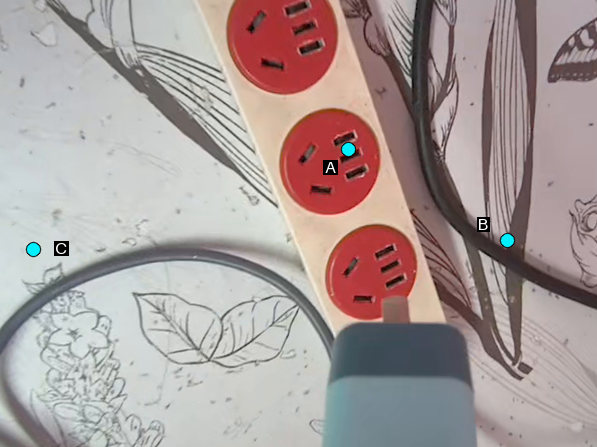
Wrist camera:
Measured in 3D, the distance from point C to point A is 12.2 cm.
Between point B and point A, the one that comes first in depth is point A.
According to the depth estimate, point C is 22.6 cm from the camera.
